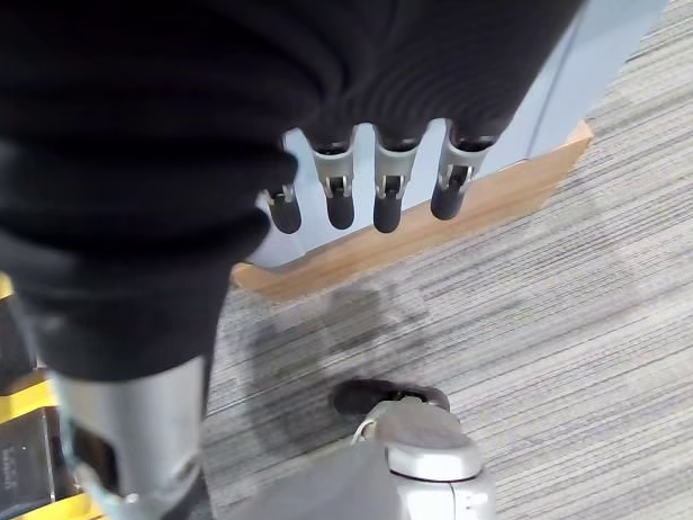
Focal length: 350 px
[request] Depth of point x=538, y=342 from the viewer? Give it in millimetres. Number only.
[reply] 536
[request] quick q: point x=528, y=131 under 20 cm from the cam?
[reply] no
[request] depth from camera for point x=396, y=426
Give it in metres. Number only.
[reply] 0.270
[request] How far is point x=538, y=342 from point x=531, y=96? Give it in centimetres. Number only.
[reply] 36.1
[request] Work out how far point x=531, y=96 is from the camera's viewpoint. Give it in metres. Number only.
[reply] 0.325
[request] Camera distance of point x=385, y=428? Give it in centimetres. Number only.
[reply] 26.7
